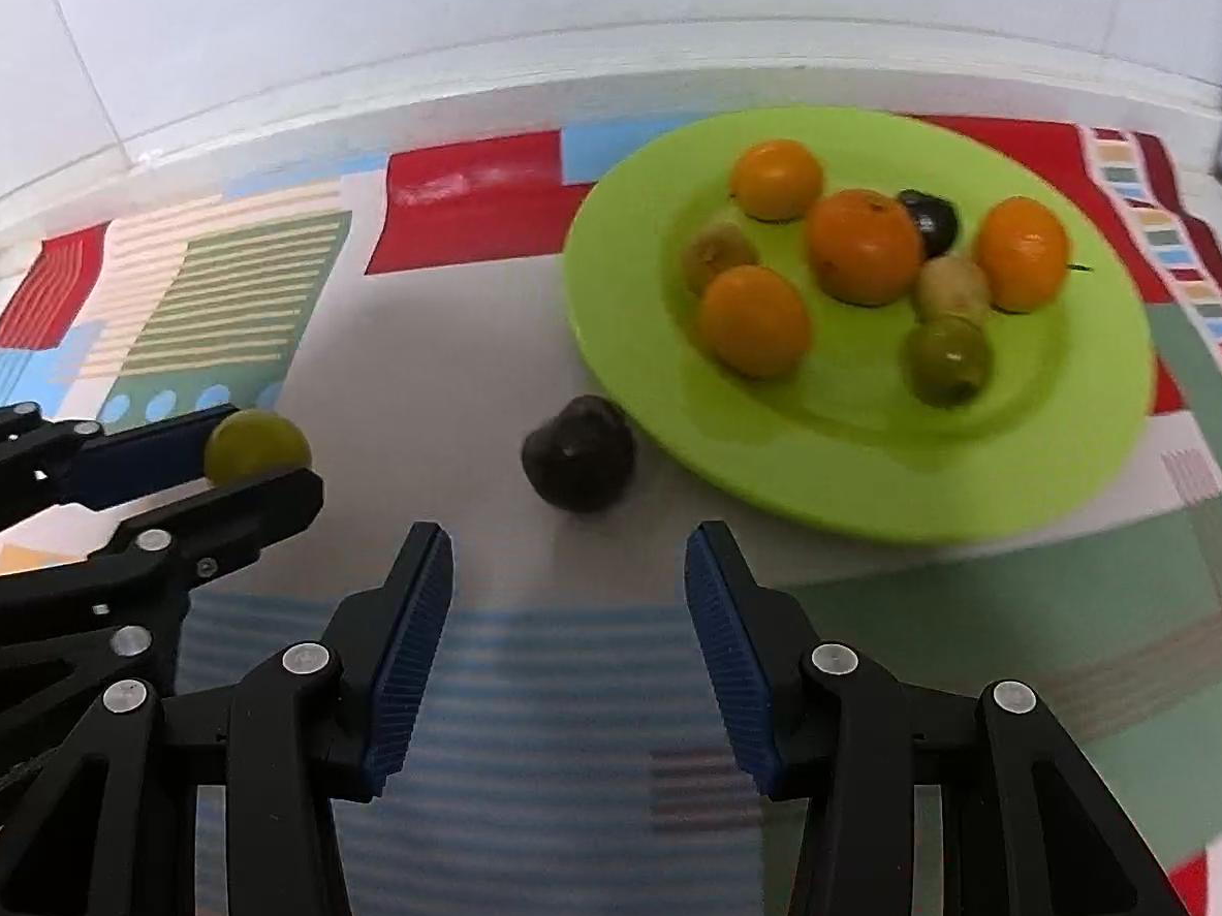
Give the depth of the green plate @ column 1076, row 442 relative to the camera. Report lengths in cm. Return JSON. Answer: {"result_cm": 13.8}
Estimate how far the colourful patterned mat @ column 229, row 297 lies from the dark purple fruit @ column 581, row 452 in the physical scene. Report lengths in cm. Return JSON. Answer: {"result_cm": 20.1}
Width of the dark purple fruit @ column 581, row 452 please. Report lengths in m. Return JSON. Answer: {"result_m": 0.030}
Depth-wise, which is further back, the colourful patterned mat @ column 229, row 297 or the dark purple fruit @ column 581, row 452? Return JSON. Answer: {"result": "colourful patterned mat"}
